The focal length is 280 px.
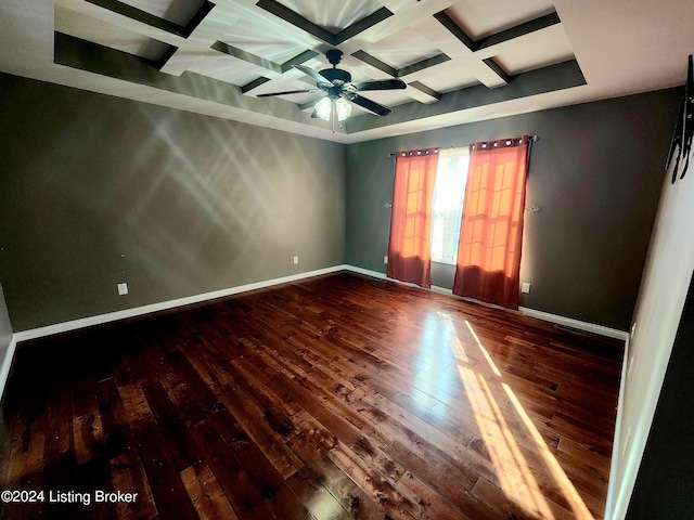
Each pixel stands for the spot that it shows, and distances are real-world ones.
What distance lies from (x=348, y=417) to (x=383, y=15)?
2607 mm

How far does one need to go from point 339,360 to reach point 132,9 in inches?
114

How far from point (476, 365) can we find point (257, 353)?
1881mm

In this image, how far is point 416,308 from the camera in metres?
3.58

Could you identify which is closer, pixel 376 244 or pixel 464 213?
pixel 464 213

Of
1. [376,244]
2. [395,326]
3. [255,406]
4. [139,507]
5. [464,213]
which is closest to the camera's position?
[139,507]

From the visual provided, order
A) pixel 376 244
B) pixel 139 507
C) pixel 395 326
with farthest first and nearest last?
pixel 376 244
pixel 395 326
pixel 139 507

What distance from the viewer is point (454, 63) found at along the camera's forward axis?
8.05 feet

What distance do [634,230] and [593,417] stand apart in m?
1.89

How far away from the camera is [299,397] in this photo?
199 cm

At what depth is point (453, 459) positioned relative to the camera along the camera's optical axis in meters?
1.52

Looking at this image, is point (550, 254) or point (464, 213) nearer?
point (550, 254)

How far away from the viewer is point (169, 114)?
3230 mm

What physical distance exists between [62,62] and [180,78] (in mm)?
859

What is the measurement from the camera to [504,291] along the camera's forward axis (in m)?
3.45

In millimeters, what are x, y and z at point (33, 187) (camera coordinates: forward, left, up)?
(2598, 2869, 659)

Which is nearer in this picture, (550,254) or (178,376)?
(178,376)

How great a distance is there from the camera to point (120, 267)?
3.11 m

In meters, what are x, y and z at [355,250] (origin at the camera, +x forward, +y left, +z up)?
(5.32, -0.15, 0.17)

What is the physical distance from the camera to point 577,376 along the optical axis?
2221mm

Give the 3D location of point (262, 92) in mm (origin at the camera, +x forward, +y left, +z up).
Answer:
(3178, 939, 1873)

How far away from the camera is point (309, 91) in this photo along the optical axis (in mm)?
2592

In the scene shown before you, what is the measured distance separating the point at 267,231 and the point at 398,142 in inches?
95.1
